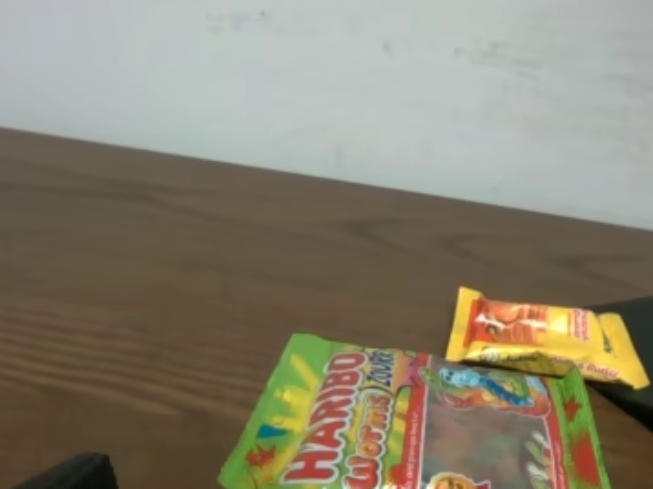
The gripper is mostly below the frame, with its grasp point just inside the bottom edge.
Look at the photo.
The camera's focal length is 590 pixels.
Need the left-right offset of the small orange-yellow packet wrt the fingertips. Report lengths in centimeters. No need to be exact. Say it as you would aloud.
Right by ten centimetres.
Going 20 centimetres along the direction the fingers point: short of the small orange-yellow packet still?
Yes.
